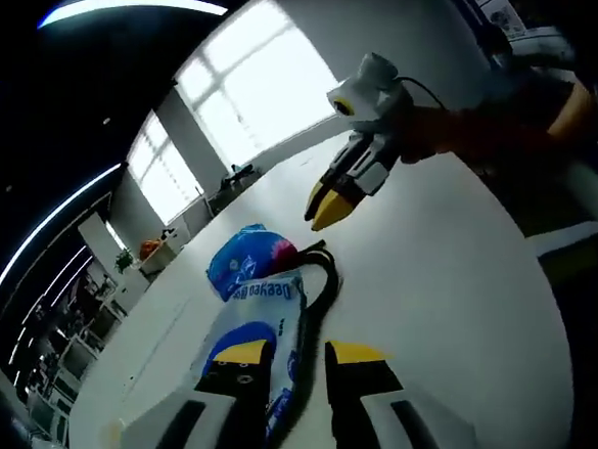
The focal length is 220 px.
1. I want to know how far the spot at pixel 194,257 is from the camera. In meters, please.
It's about 0.730 m away.
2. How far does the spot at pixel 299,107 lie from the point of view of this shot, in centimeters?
The depth is 219.9 cm.
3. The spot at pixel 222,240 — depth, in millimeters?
689 mm, roughly.
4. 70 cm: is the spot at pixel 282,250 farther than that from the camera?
no
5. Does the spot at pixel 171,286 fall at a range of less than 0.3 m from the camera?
no
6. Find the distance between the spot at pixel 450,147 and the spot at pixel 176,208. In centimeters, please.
Roughly 462.7 cm.
